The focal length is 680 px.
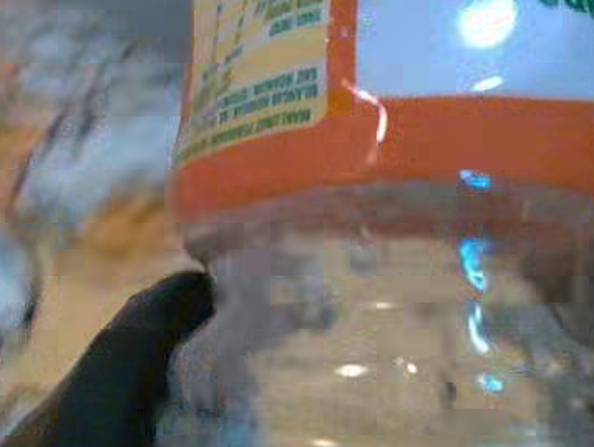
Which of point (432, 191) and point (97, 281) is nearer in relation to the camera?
point (432, 191)

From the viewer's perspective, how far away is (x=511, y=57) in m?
0.07

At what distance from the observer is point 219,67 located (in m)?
0.08

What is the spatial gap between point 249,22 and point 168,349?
0.131 ft

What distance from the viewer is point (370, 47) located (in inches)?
2.91

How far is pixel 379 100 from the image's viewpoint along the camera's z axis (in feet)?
0.23

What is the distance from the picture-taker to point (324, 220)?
7.3 cm

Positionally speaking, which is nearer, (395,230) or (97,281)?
(395,230)

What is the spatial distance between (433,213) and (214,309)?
28 millimetres

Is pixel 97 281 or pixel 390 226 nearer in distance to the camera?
pixel 390 226

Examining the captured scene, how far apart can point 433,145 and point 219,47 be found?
0.104 feet

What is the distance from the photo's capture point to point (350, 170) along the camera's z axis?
70 millimetres

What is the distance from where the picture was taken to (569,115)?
69mm

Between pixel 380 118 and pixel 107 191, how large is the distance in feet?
1.38

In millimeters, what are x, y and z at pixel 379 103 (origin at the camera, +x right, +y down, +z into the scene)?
(9, -12, 71)

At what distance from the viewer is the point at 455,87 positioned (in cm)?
7.1

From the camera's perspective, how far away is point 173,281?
0.09 metres

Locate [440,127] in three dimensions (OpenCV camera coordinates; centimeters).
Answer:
(1.5, -1.0, 7.0)

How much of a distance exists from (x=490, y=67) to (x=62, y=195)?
0.44 metres

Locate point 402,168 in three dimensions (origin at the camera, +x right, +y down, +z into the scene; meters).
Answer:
(0.011, -0.006, 0.068)
